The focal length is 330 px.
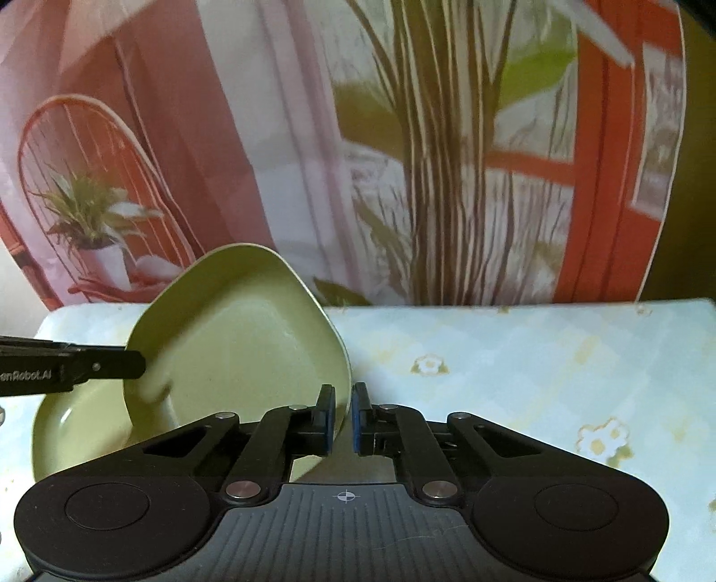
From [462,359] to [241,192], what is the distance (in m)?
0.251

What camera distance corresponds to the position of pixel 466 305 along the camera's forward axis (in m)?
0.323

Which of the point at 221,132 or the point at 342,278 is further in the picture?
the point at 342,278

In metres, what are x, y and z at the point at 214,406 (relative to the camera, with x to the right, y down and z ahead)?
(-0.066, 0.049, 0.160)

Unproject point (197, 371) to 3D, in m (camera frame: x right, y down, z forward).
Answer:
(-0.079, 0.032, 0.169)

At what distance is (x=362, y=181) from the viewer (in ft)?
0.869

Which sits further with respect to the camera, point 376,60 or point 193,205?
point 193,205

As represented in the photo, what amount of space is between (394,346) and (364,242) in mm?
109

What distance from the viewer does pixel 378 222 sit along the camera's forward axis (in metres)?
0.289

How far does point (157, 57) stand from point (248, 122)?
0.120 m

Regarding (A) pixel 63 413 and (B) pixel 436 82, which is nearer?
(B) pixel 436 82

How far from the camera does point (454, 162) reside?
0.751ft

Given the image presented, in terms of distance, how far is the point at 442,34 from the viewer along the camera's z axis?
6.25 inches

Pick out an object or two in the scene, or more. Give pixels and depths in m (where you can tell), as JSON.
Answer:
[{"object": "raised plate", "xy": [237, 340]}, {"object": "flowered tablecloth", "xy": [537, 358], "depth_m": 0.215}, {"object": "flat plate", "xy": [76, 430], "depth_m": 0.232}]

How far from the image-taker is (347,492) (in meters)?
0.056

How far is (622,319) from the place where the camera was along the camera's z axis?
21.7cm

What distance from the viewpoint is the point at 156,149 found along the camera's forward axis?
0.918ft

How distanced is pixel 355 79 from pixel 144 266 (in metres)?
0.378
